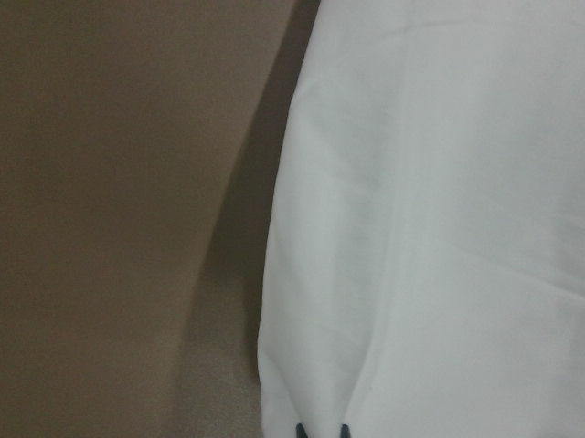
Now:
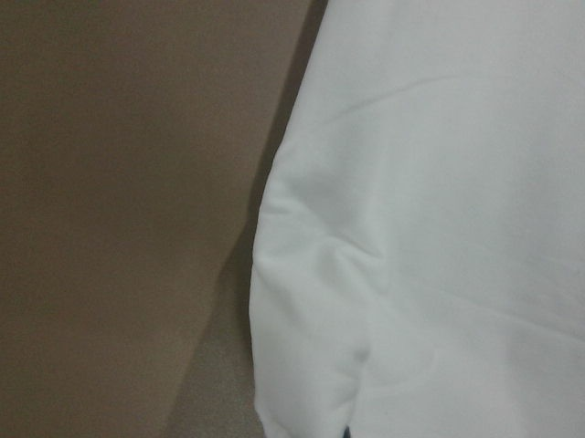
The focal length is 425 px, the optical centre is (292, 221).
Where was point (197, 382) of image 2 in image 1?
[202, 371]
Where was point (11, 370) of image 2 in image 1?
[13, 358]
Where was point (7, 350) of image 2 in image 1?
[9, 337]
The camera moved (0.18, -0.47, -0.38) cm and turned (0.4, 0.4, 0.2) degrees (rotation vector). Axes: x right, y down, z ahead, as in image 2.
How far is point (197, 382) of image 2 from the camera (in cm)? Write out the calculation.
Match in image 1: (202, 371)
Lens distortion: small
With the camera's turn undone = (202, 371) rotated by (-0.4, -0.4, -0.2) degrees = (199, 375)
Disparity in y = 375 − 382 = -7 px, too small to triangulate
Estimated depth ≈ 18.5 cm
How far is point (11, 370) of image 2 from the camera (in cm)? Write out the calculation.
Match in image 1: (13, 358)
Lens distortion: small
With the camera's turn undone = (13, 358) rotated by (-0.4, -0.4, -0.2) degrees = (9, 363)
Disparity in y = 363 − 370 = -7 px, too small to triangulate
Estimated depth ≈ 16.8 cm
